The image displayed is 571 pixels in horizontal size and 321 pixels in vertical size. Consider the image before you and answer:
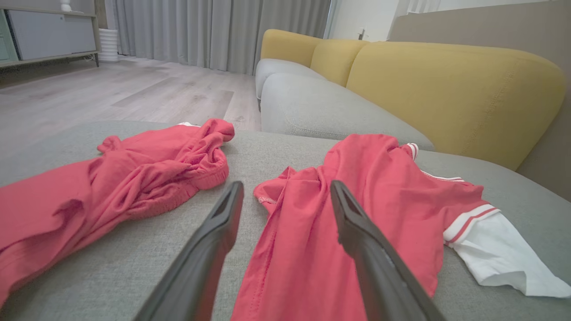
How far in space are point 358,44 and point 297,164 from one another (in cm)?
163.4

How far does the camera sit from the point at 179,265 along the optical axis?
6.5cm

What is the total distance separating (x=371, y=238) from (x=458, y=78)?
0.945m

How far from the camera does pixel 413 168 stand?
31.8 centimetres

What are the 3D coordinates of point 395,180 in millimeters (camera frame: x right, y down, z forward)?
(141, 12, 279)

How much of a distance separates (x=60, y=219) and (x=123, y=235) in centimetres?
4.7

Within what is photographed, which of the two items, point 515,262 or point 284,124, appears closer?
point 515,262

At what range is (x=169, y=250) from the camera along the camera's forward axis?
0.583 feet

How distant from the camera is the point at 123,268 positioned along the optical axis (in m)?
0.160

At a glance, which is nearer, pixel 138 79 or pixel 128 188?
pixel 128 188

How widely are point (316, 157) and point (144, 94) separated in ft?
6.089

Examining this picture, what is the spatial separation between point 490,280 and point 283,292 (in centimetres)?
20.9

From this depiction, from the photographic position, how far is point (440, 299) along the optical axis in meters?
0.184

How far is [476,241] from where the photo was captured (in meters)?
0.238

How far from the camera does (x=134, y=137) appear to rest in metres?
0.313

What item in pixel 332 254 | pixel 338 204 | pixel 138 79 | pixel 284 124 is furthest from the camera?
pixel 138 79

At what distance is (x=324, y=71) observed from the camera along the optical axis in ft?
6.819

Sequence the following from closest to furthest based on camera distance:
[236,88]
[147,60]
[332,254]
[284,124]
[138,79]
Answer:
[332,254], [284,124], [138,79], [236,88], [147,60]

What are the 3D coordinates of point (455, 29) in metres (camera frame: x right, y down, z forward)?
(0.896, -0.755, 1.101)

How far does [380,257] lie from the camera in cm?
6.9

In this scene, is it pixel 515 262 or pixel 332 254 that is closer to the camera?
pixel 332 254

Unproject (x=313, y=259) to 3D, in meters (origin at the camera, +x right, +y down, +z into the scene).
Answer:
(0.023, 0.072, 0.176)

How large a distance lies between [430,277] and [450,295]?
0.113 feet
